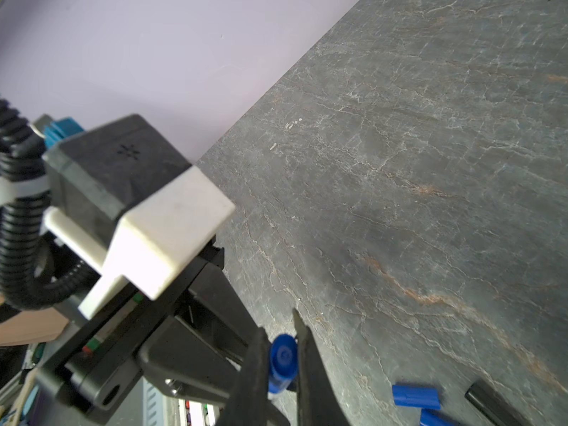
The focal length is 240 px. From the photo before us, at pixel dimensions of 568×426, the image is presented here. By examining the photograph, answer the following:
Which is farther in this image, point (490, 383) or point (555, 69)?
point (555, 69)

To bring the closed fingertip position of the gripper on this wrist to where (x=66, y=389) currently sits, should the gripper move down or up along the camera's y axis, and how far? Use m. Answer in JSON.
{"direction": "down", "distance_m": 0.019}

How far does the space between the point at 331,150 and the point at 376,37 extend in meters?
0.232

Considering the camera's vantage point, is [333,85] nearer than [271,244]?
No

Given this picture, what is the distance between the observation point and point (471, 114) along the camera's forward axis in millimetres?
283

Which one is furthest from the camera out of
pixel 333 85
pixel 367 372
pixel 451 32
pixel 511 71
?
pixel 333 85

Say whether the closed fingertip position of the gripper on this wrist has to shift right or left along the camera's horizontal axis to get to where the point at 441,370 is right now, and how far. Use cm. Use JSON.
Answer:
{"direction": "right", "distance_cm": 13.7}

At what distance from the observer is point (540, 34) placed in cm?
27.9

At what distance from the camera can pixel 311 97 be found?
0.453 m

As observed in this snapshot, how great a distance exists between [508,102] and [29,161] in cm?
39.9

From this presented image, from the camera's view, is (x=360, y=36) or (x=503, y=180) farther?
(x=360, y=36)

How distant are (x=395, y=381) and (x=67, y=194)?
27.1 centimetres

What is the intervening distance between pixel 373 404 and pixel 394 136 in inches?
11.35

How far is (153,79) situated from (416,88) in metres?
0.493

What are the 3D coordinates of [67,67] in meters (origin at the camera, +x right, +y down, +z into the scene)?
(-0.402, -0.253, 0.428)

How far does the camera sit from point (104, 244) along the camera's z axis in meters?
0.076

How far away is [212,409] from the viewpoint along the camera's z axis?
30.7 cm

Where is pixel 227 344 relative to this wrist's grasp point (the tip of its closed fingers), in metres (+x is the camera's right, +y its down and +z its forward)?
(-0.029, 0.020, 0.036)

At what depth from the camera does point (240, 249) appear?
0.388m

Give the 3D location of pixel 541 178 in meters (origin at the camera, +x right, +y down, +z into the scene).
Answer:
(0.241, -0.031, 0.226)

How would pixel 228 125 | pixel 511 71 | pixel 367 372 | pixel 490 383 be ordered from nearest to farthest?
pixel 490 383, pixel 367 372, pixel 511 71, pixel 228 125

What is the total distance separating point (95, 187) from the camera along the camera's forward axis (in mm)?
62

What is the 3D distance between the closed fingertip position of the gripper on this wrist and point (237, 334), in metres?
0.042

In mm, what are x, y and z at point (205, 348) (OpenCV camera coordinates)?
(-38, 62, 118)

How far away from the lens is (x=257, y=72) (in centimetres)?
54.2

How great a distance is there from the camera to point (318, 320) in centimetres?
28.0
